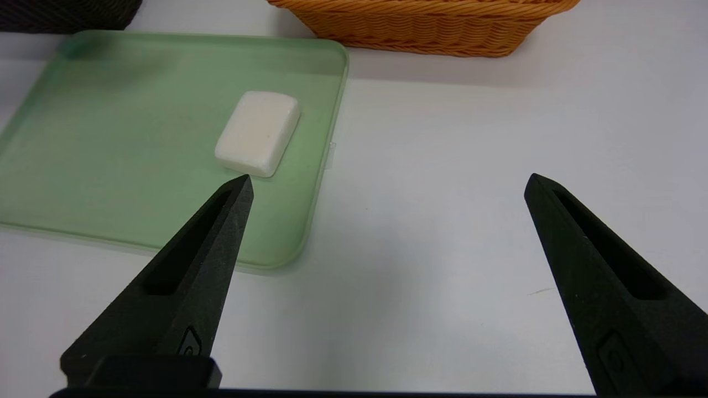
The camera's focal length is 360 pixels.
Question: Any idea how far the point at (660, 128) is from the point at (166, 71)?
[A] 53cm
[B] 117cm
Answer: [A]

Question: what is distance between the point at (489, 65) and the point at (229, 68)
[A] 30cm
[B] 12cm
[C] 19cm
Answer: [A]

Question: distance camera the point at (229, 68)
[A] 27cm
[B] 42cm
[C] 17cm
Answer: [B]

Question: farther from camera: the point at (166, 71) or the point at (592, 251)?
[A] the point at (166, 71)
[B] the point at (592, 251)
Answer: [A]

Question: Need the closer of the point at (462, 223) and the point at (489, 65) to the camera.
[A] the point at (462, 223)
[B] the point at (489, 65)
Answer: [A]

Question: Distance of the point at (49, 27) relative to the point at (462, 223)?
[A] 28cm
[B] 58cm
[C] 84cm
[D] 40cm
Answer: [B]

Question: Checking: how far is the point at (660, 128) from my camera right now?
[A] 8cm
[B] 4cm
[C] 17cm
[D] 33cm
Answer: [D]

Question: How far away from the viewer does the point at (49, 27) sit?
[A] 47cm
[B] 186cm
[C] 94cm
[D] 24cm
Answer: [A]

